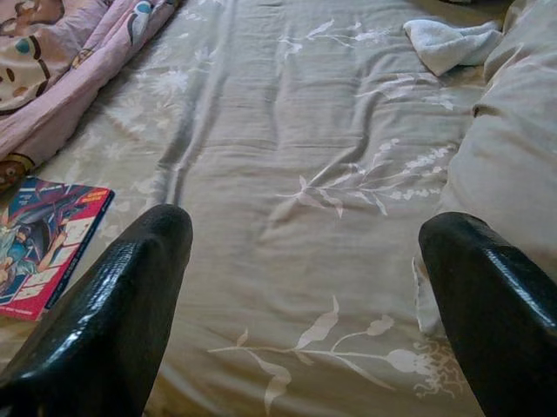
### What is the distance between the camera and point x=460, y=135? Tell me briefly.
The camera sees point x=460, y=135 at a depth of 0.514 m.

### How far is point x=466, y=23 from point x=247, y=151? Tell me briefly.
The straight-line distance between point x=466, y=23 and point x=247, y=151 is 0.476 m.

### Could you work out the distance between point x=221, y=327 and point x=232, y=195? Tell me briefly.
Between point x=221, y=327 and point x=232, y=195, the distance is 0.189 m.

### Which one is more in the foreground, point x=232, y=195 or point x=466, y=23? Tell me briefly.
Comparing point x=232, y=195 with point x=466, y=23, the nearer to the camera is point x=232, y=195.

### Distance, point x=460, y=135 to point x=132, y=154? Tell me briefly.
The estimated distance from point x=132, y=154 to point x=460, y=135 is 0.519 m.

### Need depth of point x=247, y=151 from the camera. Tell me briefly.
In this image, the depth of point x=247, y=151 is roughly 0.553 m.

